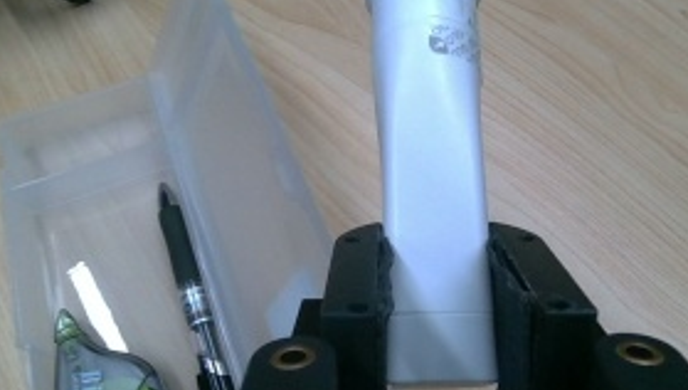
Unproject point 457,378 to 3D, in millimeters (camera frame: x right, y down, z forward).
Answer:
(19, 31, 86)

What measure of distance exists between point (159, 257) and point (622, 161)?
21.5cm

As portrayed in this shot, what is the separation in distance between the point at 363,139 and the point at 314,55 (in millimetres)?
63

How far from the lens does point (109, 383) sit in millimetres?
196

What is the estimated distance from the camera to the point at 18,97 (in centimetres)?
29.6

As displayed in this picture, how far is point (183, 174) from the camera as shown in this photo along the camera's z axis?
26.1 centimetres

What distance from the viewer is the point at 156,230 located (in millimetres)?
246

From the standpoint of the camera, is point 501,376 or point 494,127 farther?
point 494,127

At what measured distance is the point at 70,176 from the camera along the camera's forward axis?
0.832 ft

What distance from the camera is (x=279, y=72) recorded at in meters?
0.291

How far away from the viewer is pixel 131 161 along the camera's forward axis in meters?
0.268

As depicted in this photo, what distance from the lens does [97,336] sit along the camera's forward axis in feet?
0.728

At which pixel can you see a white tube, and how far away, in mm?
(432, 156), 104 mm

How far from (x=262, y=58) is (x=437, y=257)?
22.9 centimetres

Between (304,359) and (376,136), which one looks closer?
(304,359)

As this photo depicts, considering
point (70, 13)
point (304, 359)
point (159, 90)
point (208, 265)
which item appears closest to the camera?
point (304, 359)

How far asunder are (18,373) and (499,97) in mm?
244

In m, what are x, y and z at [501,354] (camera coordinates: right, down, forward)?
(0.026, 0.026, 0.085)
